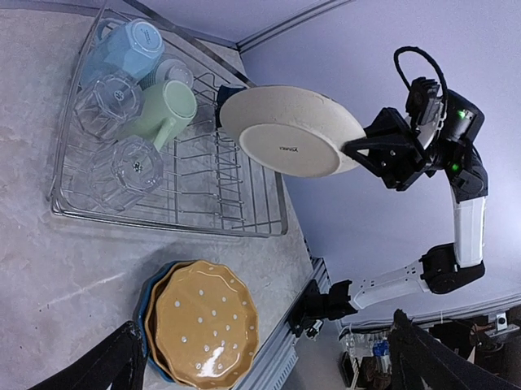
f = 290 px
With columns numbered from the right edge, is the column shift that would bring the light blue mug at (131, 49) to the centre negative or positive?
negative
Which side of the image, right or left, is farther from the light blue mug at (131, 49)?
right
